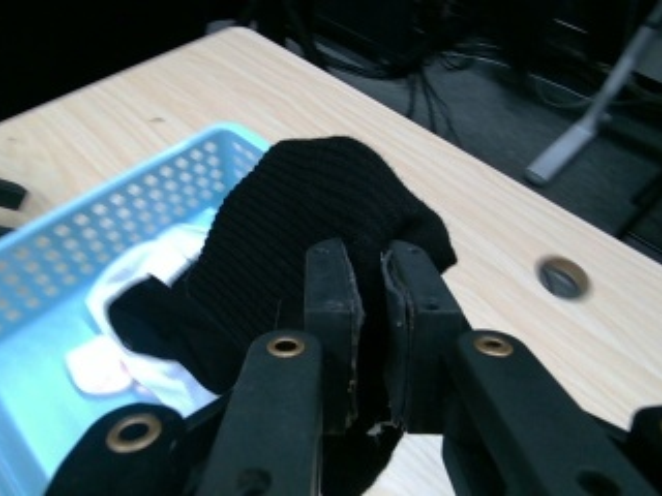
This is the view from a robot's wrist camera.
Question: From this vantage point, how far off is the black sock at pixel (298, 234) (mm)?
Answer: Roughly 125mm from the viewpoint.

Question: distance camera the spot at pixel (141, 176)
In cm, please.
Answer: 34.9cm from the camera.

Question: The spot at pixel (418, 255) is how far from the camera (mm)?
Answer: I'd say 97mm.

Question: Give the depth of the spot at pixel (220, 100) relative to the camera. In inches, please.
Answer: I'd estimate 21.3in.

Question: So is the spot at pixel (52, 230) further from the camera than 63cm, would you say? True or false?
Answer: false

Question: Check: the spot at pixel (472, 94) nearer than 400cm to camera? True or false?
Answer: true

